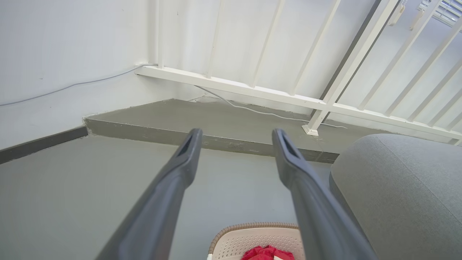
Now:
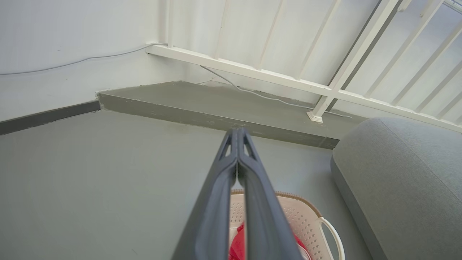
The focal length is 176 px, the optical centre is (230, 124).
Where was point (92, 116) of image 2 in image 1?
[80, 143]
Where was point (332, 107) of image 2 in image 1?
[326, 118]
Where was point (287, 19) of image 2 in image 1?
[278, 34]
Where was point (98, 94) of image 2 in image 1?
[85, 120]
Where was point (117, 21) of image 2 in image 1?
[103, 44]
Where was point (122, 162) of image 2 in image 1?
[112, 194]
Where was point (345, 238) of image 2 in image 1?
out of view
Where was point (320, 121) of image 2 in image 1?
[316, 134]
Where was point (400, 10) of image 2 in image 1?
[390, 24]
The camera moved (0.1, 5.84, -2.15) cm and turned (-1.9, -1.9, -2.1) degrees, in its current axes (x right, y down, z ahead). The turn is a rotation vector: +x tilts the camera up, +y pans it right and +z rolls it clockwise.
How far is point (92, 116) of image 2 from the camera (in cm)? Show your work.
In image 1: (80, 143)
Lens distortion: too large to triangulate
Depth ~ 66.1 cm
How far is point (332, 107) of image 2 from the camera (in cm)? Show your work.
In image 1: (326, 118)
Lens distortion: small
With the camera's turn undone = (326, 118) rotated by (1.9, 1.9, 2.1) degrees = (334, 116)
Shift in y = 116 - 107 = 9 px, too small to triangulate
Depth ~ 111.0 cm
